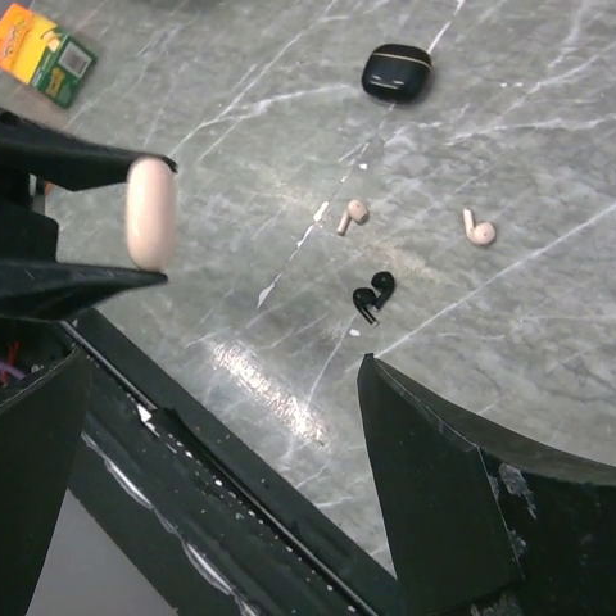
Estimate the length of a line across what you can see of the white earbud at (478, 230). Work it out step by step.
Real size ≈ 2.4 cm
Edge pixels: (465, 223), (493, 240)
Apparent size = √((493 − 465)² + (240 − 223)²) = 33 px
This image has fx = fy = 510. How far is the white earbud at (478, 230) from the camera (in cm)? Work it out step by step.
Depth = focal length × real size ÷ apparent size = 510 × 2.4 ÷ 33 = 37.1 cm
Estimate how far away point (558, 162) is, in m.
0.37
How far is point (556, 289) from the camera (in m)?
0.36
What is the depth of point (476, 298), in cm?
37.9
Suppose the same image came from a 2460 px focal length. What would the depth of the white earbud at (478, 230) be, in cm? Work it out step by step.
Depth = focal length × real size ÷ apparent size = 2460 × 2.4 ÷ 33 = 178.9 cm
